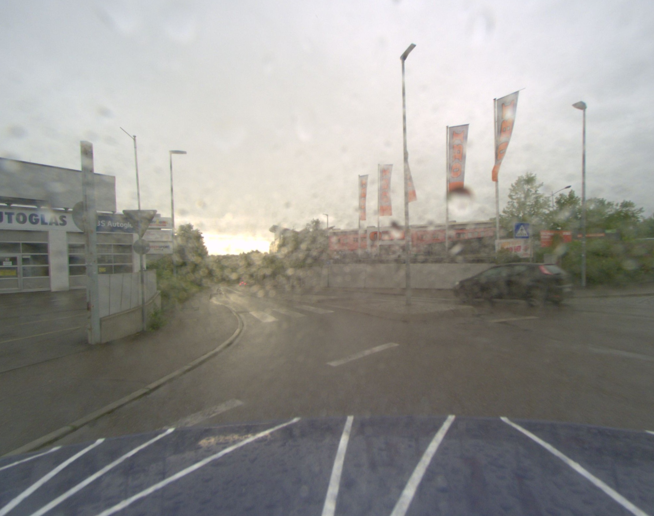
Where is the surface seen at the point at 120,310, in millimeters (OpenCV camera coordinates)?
(-4783, 1224, 7392)

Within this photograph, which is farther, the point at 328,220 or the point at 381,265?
the point at 328,220

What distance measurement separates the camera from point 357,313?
1018 cm

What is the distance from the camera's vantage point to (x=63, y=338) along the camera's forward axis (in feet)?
23.7

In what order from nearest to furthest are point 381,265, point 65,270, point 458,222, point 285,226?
point 65,270
point 381,265
point 285,226
point 458,222

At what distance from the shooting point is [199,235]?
6869cm

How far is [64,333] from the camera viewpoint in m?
7.84

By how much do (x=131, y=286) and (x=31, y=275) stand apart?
15.3 m

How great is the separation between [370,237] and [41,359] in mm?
63437

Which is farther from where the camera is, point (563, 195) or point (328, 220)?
point (563, 195)

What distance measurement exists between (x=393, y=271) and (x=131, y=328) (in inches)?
723

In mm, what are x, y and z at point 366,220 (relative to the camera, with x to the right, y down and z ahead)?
(3853, -3596, 28420)

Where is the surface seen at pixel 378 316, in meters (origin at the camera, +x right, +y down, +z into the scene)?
(1.61, 1.80, 9.06)

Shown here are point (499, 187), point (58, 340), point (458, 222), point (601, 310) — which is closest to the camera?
point (58, 340)

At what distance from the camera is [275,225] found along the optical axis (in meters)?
71.1

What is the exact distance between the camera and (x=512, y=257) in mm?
14136

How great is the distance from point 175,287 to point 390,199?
1747cm

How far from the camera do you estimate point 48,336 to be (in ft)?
24.6

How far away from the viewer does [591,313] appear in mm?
7670

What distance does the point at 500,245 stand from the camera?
15052mm

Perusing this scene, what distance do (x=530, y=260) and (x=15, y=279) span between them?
26851mm

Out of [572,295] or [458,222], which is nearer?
[572,295]

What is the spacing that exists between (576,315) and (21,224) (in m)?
25.7
